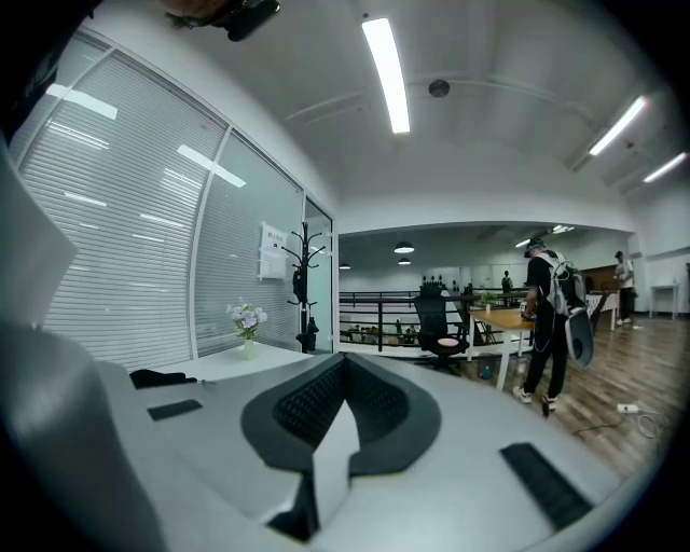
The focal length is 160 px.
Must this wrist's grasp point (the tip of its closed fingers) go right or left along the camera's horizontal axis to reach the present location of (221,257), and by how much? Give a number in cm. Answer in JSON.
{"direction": "left", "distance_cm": 80.2}

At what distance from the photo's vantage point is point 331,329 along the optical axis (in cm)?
248.4

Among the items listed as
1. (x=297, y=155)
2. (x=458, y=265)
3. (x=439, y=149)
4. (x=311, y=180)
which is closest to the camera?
(x=297, y=155)

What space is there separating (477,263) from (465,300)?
2991 mm

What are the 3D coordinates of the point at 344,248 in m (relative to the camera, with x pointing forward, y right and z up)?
(5.322, -0.023, 0.832)

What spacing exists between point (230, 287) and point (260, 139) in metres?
1.33

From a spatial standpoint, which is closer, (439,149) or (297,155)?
(297,155)

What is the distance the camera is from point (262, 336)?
119.4cm

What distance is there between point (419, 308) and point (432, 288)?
35.9 cm

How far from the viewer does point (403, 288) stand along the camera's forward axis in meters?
4.73

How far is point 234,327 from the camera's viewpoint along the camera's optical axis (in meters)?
0.97

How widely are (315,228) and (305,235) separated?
878 mm

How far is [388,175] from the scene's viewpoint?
2583 millimetres

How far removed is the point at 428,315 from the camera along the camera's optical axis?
1.96m

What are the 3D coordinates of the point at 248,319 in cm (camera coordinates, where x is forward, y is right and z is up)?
(73.2, -48.7, -23.3)

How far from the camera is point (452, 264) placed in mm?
4347

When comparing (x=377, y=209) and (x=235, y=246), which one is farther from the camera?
(x=377, y=209)

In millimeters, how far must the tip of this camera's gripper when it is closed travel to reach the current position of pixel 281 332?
1510

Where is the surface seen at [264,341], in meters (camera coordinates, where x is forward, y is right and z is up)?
(1.209, -0.667, -0.562)

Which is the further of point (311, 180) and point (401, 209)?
point (401, 209)

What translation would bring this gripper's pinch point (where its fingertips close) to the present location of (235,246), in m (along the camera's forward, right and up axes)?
(0.906, -0.767, 0.246)

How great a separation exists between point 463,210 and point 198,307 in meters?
3.25

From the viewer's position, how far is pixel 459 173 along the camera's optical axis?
2135mm

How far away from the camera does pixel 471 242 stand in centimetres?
417.5

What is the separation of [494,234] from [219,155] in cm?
615.2

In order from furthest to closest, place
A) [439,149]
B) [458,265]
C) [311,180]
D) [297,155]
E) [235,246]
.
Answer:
[458,265]
[439,149]
[311,180]
[297,155]
[235,246]

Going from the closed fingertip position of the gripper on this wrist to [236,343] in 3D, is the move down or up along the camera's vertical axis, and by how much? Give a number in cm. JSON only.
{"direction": "down", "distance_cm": 43.6}
